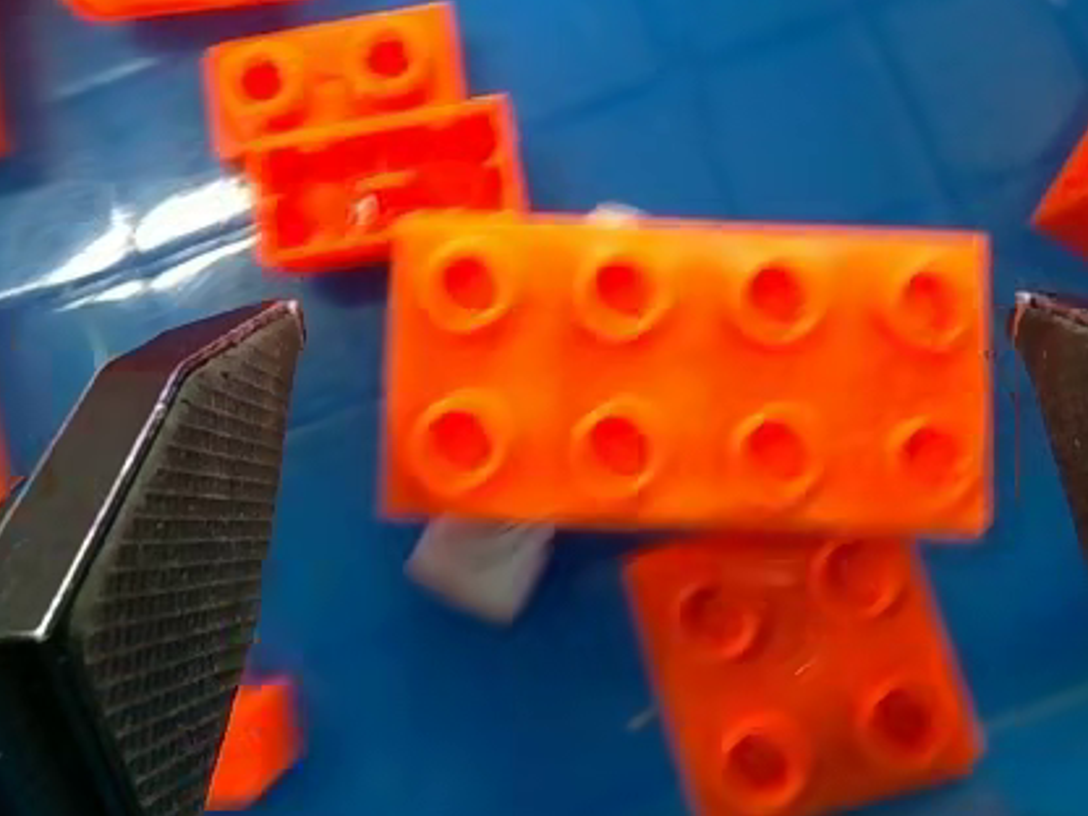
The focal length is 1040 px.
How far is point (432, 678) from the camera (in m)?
0.12
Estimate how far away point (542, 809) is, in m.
0.12
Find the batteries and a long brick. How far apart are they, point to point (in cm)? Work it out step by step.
Batteries: pixel (479, 555), depth ≈ 11.3 cm
Long brick: pixel (683, 375), depth ≈ 10.3 cm
Difference across the image ≈ 2.9 cm
Depth difference = 11.3 - 10.3 = 1.0 cm
Distance = sqrt(difference across the image^2 + depth difference^2) = sqrt(2.9^2 + 1.0^2) = 3.1 cm
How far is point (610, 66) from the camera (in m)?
0.14
